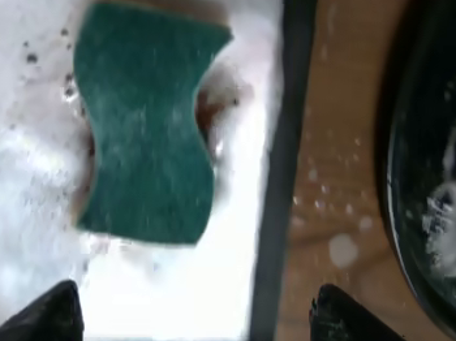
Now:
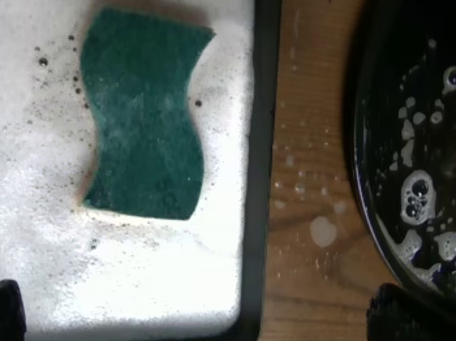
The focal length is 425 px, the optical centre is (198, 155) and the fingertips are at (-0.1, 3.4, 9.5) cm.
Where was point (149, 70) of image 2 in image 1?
[153, 79]
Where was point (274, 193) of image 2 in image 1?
[293, 210]
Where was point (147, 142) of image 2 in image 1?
[150, 162]
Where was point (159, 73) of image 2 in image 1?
[165, 82]
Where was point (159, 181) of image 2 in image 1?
[164, 205]
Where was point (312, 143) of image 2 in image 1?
[339, 156]
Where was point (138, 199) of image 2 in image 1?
[140, 223]
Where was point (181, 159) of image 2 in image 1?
[189, 180]
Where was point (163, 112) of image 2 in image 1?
[169, 127]
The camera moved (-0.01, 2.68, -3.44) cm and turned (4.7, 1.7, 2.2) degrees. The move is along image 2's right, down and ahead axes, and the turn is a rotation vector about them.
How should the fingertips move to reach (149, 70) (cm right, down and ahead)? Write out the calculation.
In image 1: (153, 79)
Lens distortion: small
Without the rotation = (153, 79) rotated by (-4.7, -1.7, -2.2) degrees = (139, 116)
Disparity in y = 116 − 70 = 46 px
Pixels from centre = 116 − 155 = -39 px
Depth = (focal length × move down − pixels from centre × move ahead) ÷ disparity = (425 × 2.68 − (-39) × (-3.44)) ÷ 46 = (1139 − 134.16) ÷ 46 = 1004.84 ÷ 46 = 21.8 cm
Right of the camera = (x − centre x) × depth ÷ focal length = (149 − 198) × 21.8 ÷ 425 = -2.5 cm
Down from the camera = (y − centre y) × depth ÷ focal length = (70 − 155) × 21.8 ÷ 425 = -4.4 cm
From the fingertips = (right, down, depth) − fingertips = (-2.5, -4.4, 21.8) − (-0.1, 3.4, 9.5) = (-2.4, -7.8, 12.3) cm
Between the fingers? no
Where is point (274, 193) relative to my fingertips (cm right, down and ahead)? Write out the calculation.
In image 1: (293, 210)
Lens distortion: small
Without the rotation = (293, 210) rotated by (-4.7, -1.7, -2.2) degrees = (284, 242)
Disparity in y = 242 − 193 = 49 px
Pixels from centre = 242 − 155 = 87 px
Depth = (focal length × move down − pixels from centre × move ahead) ÷ disparity = (425 × 2.68 − 87 × (-3.44)) ÷ 49 = (1139 − (-299.28)) ÷ 49 = 1438.28 ÷ 49 = 29.4 cm
Right of the camera = (x − centre x) × depth ÷ focal length = (274 − 198) × 29.4 ÷ 425 = 5.3 cm
Down from the camera = (y − centre y) × depth ÷ focal length = (193 − 155) × 29.4 ÷ 425 = 2.6 cm
From the fingertips = (right, down, depth) − fingertips = (5.3, 2.6, 29.4) − (-0.1, 3.4, 9.5) = (5.4, -0.8, 19.9) cm
Between the fingers? no
